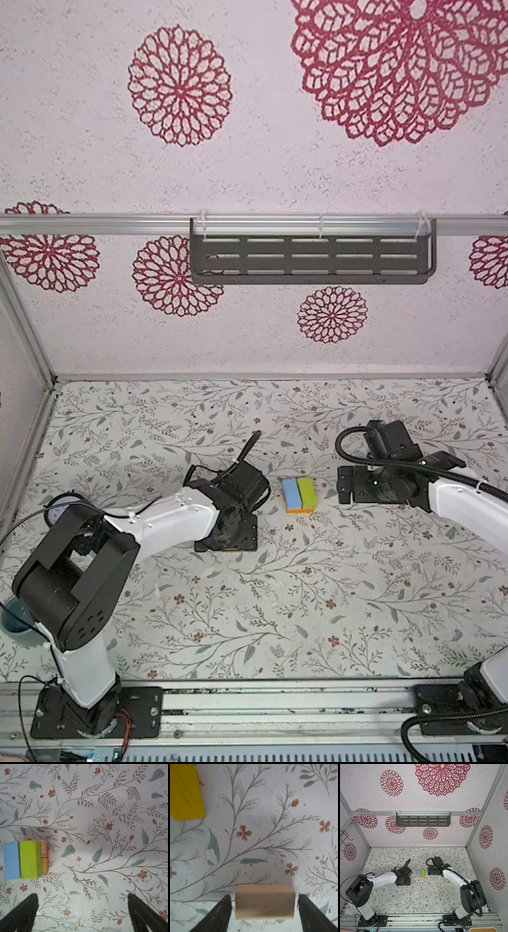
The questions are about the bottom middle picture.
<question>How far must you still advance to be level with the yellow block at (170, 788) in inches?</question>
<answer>around 0.8 in</answer>
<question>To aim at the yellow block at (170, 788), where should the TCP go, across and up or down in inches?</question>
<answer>left: 2.7 in, up: 3.6 in</answer>
